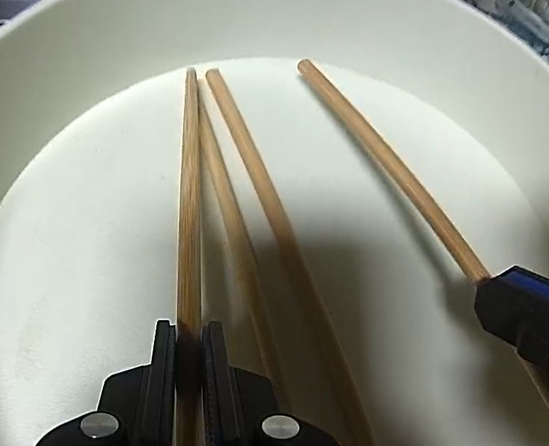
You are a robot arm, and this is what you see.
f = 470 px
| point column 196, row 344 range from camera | 130 mm |
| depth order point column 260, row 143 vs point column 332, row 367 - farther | Point column 260, row 143 |
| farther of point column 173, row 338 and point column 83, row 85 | Point column 83, row 85 |
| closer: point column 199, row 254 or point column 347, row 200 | Point column 199, row 254 |
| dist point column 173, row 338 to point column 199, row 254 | 53 mm |
